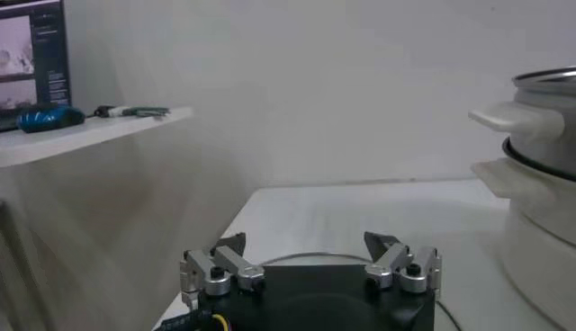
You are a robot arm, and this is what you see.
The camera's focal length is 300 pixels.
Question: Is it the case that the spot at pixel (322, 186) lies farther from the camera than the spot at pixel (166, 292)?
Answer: no

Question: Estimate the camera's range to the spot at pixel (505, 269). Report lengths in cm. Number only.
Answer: 34.8

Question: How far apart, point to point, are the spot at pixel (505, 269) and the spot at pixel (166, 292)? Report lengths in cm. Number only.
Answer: 86.0

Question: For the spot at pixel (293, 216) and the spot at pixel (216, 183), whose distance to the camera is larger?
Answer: spot at pixel (216, 183)

